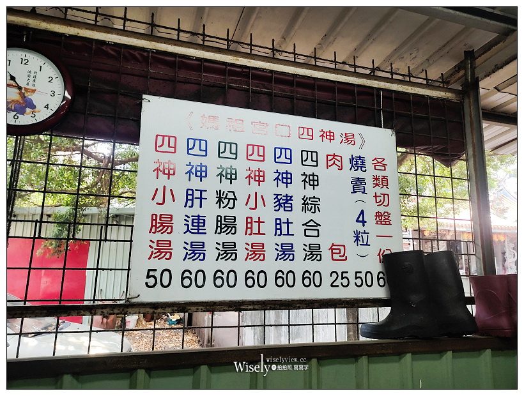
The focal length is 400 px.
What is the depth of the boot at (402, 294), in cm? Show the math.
Opposite edges: (400, 251), (400, 339)
Physical span ≈ 33.5 cm
Span in the image = 339 − 251 = 88 px
Distance from the camera = focal length × physical span ÷ span in the image = 400 × 33.5 ÷ 88 = 152.3 cm
